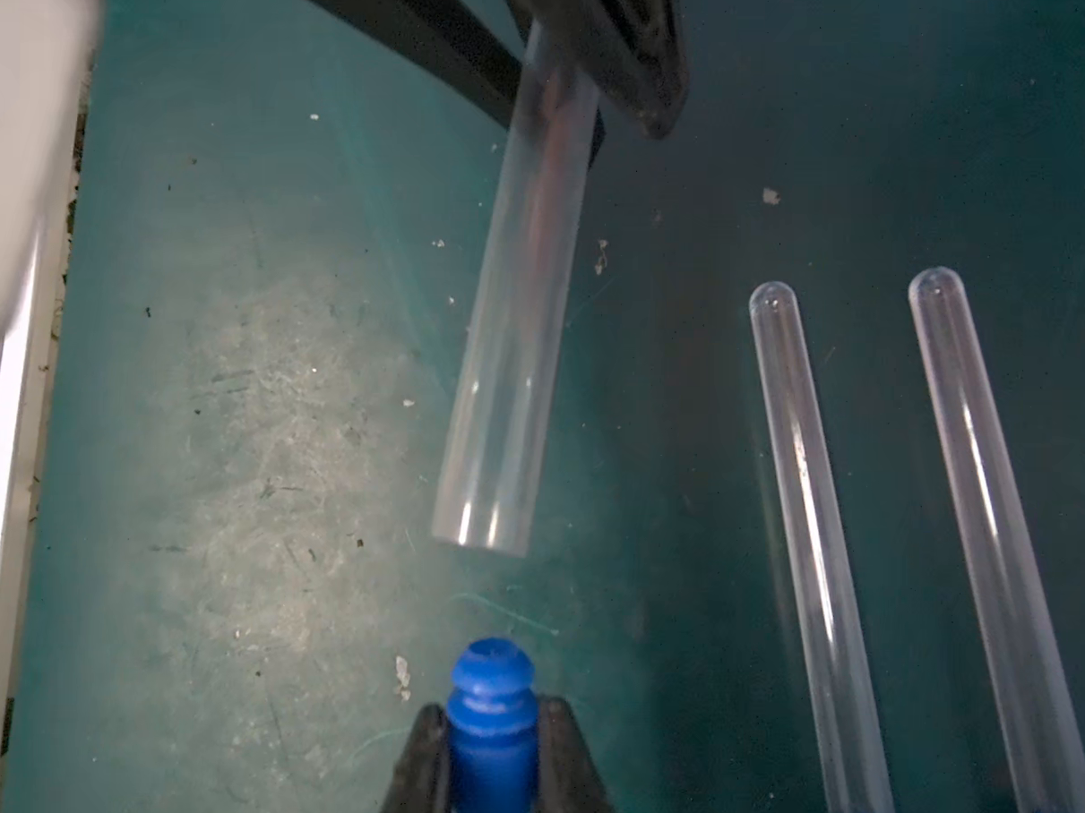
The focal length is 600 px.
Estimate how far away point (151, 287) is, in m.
0.23
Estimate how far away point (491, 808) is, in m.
0.09
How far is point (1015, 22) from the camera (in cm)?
21.6
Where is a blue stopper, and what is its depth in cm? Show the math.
Position in the image: (493, 706)
Opposite edges: (450, 735), (536, 735)
Size in the image = 536 - 450 = 86 px
True size ≈ 1.2 cm
Distance from the camera = focal length · true size / size in the image = 600 · 1.2 / 86 = 8.4 cm
